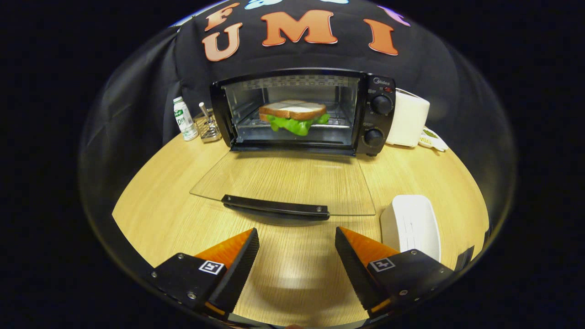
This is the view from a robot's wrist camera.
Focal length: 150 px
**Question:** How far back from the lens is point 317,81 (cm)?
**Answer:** Its depth is about 22.3 centimeters.

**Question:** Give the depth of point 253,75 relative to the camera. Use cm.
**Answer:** 19.3 centimeters, roughly.

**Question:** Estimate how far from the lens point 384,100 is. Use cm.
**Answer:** Depth: 18.3 centimeters.

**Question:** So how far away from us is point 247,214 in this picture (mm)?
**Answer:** I'd say 206 millimeters.

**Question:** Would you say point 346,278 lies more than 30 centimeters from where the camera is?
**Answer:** no

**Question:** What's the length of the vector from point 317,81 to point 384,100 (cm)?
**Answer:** I'd say 12.4 centimeters.

